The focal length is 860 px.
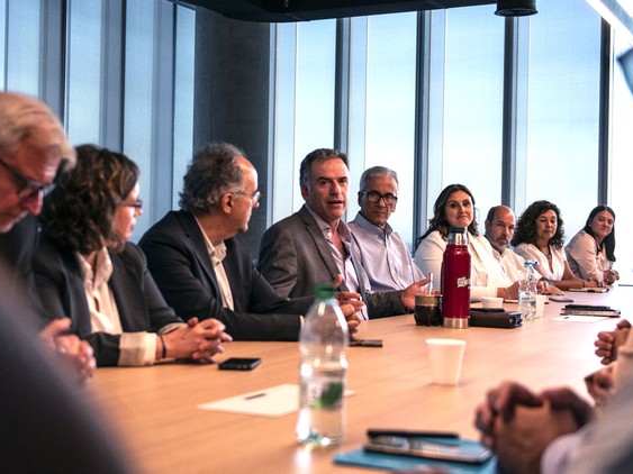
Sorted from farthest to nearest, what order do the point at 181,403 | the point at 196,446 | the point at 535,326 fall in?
the point at 535,326, the point at 181,403, the point at 196,446

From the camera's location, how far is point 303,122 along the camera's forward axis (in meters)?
9.34

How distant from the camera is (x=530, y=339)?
3357 mm

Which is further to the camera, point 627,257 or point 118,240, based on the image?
point 627,257

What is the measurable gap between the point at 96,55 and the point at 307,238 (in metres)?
3.49

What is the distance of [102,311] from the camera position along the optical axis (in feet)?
9.08

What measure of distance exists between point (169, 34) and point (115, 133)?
3.81 ft

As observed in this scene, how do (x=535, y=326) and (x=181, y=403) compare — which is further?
(x=535, y=326)

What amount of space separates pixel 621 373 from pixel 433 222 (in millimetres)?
4560

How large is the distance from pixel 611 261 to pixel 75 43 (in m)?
5.94

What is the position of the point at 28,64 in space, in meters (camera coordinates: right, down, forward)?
(-2.16, -1.30, 6.44)

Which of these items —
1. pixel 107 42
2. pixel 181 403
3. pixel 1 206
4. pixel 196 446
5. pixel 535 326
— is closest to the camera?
pixel 196 446

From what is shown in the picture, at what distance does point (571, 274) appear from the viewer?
339 inches

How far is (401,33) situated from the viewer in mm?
9320

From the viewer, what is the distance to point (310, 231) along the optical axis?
4391 millimetres

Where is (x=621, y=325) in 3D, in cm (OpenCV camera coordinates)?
(101, 29, 286)

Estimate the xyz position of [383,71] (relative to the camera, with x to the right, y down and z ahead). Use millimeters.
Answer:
(729, -1793, 9332)

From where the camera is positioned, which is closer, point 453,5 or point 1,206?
point 1,206

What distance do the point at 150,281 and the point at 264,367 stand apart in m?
0.68

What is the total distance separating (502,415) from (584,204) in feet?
27.1

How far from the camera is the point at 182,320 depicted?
3110mm

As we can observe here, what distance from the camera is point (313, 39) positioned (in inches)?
367

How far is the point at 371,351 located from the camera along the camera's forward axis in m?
2.92
